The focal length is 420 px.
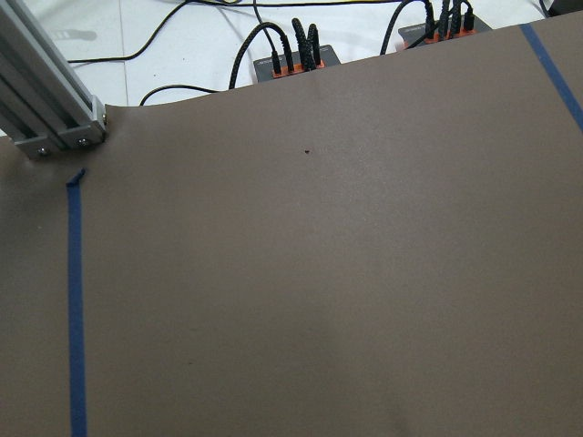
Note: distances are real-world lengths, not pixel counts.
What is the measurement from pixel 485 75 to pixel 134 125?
298mm

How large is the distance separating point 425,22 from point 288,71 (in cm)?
16.2

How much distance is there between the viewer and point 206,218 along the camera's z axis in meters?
0.316

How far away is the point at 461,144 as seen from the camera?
329 mm

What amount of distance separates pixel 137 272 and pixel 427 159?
232 millimetres

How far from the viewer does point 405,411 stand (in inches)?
10.01

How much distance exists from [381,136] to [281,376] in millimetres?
196

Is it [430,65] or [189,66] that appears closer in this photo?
[430,65]

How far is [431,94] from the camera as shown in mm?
350

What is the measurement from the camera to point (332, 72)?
1.203 ft

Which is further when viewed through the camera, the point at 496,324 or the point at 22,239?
the point at 22,239

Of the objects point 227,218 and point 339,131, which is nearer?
point 227,218

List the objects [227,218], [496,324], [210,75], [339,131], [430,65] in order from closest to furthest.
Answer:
[496,324]
[227,218]
[339,131]
[430,65]
[210,75]

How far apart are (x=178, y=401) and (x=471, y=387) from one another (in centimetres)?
18.1

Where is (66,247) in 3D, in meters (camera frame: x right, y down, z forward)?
(-0.168, 0.022, 0.313)

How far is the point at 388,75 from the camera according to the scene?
361mm

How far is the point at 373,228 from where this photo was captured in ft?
0.998

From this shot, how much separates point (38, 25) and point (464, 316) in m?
0.335

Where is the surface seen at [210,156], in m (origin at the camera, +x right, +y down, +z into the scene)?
(-0.066, -0.049, 0.339)

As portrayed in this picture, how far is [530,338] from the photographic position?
267mm

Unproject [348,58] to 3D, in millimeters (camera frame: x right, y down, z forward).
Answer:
(66, -189, 502)

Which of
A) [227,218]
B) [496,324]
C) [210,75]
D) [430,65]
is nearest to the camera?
[496,324]

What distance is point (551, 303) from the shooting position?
0.902 ft
